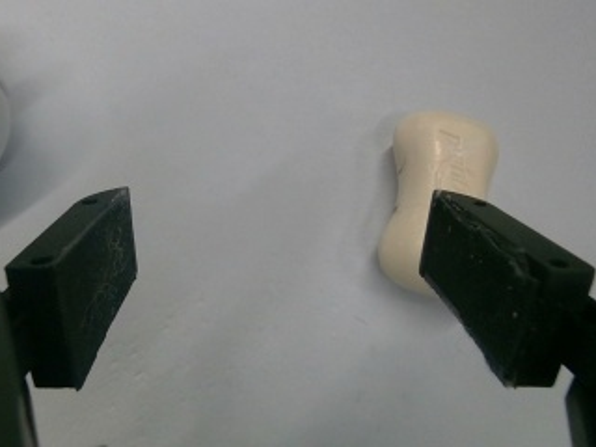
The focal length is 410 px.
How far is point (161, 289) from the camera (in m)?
0.188
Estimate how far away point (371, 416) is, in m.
0.173
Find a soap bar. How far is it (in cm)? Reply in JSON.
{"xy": [444, 142], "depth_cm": 18.8}
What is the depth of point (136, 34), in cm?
24.1
